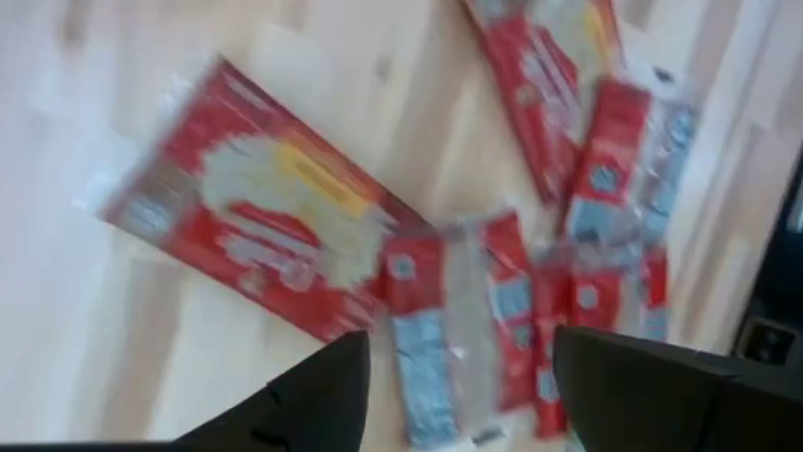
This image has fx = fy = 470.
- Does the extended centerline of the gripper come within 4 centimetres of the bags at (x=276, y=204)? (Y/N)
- N
